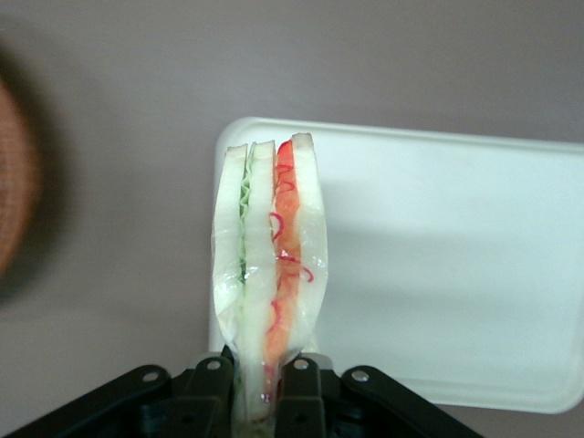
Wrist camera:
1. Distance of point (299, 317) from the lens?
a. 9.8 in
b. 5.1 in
b
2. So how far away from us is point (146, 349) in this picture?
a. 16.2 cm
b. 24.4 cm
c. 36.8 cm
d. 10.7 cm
c
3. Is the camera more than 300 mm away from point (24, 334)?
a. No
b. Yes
b
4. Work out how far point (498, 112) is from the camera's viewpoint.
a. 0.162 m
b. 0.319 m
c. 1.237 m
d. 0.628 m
b
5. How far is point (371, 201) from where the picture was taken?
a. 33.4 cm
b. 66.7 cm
a
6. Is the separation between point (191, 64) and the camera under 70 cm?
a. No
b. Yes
b
